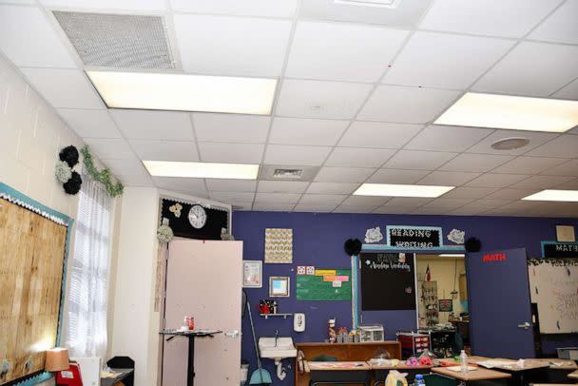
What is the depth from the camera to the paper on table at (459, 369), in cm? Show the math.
Edges: (446, 368), (477, 368)
Actual span across the view ~ 34.6 cm
Span in the image = 477 - 446 = 31 px
Focal length ~ 480 px
Distance from the camera = focal length * actual span / span in the image = 480 * 34.6 / 31 = 535.7 cm
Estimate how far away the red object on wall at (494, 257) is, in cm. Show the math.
Edges: (481, 258), (506, 256)
Actual span across the view ~ 39.8 cm
Span in the image = sqrt((506 - 481)**2 + (258 - 256)**2) = 25 px
Distance from the camera = focal length * actual span / span in the image = 480 * 39.8 / 25 = 764.2 cm
